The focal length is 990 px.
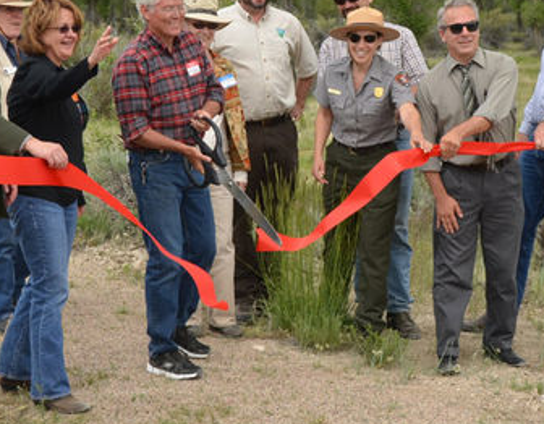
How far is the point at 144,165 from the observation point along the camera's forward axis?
506cm

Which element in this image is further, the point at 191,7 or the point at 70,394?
the point at 191,7

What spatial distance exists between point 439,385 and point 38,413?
2052 mm

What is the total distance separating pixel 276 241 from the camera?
19.0 ft

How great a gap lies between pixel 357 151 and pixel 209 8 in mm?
1239

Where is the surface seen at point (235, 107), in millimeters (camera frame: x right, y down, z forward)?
(-222, -637, 5996)

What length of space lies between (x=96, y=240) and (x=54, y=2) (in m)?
4.35

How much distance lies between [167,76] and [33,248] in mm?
1166

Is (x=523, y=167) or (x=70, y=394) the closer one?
(x=70, y=394)

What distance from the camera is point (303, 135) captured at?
61.0 ft

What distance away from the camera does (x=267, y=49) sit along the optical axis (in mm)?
6203

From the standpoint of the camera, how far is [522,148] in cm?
549

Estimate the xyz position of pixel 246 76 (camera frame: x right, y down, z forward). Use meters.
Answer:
(-0.16, -0.85, 6.16)

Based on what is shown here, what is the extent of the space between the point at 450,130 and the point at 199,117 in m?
1.34

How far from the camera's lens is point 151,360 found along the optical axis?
5360mm

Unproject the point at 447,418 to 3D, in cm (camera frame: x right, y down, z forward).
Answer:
(82, 97, 478)

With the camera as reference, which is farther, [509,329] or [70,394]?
[509,329]

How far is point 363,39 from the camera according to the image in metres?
5.58

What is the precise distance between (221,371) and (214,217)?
0.92m

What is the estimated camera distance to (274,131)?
6279 mm

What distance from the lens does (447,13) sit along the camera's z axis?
5.31m
